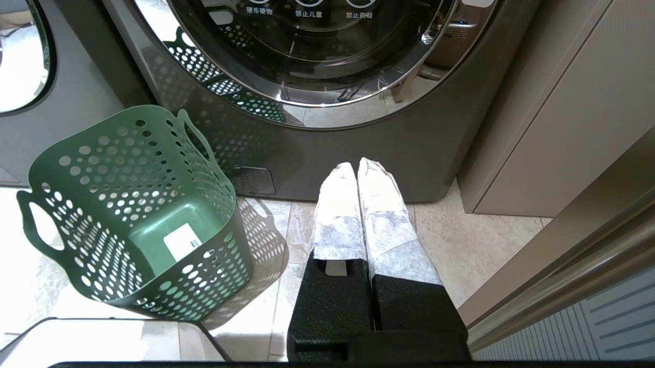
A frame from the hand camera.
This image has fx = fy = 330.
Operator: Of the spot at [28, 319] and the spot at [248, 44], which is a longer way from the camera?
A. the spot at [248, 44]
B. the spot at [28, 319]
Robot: B.
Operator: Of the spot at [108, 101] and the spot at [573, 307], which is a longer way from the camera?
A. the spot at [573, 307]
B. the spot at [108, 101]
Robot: B.
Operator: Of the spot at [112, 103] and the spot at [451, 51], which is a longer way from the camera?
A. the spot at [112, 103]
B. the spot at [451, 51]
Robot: A.
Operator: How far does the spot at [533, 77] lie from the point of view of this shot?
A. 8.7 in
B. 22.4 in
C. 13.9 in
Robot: B.
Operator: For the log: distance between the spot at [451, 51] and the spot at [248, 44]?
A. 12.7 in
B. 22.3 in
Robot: A.
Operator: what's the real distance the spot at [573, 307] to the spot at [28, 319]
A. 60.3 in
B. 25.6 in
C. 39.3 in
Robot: C.
